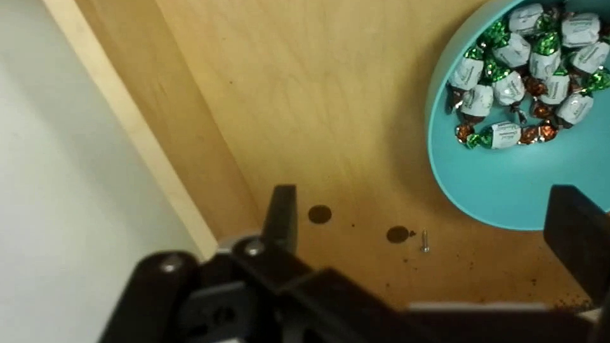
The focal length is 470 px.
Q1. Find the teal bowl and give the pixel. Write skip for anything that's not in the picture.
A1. <596, 161>

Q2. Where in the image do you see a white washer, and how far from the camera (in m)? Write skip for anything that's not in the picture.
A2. skip

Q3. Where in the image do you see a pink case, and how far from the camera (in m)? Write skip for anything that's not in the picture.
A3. skip

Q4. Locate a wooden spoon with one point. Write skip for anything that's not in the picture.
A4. skip

